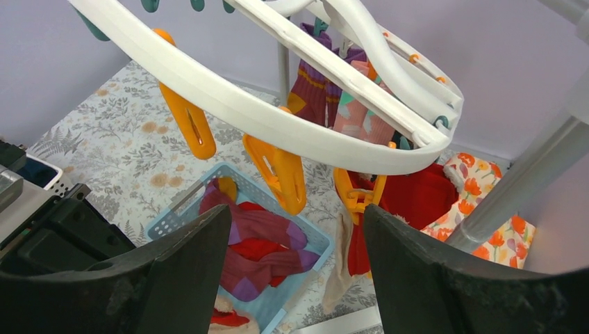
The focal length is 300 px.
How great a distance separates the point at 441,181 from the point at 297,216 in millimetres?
313

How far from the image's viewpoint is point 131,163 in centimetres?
73.7

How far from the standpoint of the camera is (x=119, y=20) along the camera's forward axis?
118mm

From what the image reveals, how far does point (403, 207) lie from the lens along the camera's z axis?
331mm

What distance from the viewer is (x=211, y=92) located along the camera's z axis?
115mm

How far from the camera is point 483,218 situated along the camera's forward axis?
20.4cm

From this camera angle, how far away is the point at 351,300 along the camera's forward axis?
559 mm

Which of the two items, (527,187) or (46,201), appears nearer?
(527,187)

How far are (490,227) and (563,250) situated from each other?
1.502ft

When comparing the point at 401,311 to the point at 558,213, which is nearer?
the point at 401,311

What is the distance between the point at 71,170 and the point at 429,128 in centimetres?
83.4

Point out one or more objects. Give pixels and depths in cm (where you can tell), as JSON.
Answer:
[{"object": "orange clip", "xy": [281, 174], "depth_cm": 15.2}, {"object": "hanger", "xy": [229, 104]}]

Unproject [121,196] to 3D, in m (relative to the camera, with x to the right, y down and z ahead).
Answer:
(-0.405, 0.060, 0.686)

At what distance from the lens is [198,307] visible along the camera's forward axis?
102 millimetres

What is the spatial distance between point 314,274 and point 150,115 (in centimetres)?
63.2

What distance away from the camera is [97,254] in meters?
0.242

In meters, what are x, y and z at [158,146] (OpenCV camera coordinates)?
(-0.355, -0.061, 0.766)

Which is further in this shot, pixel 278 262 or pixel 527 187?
pixel 278 262
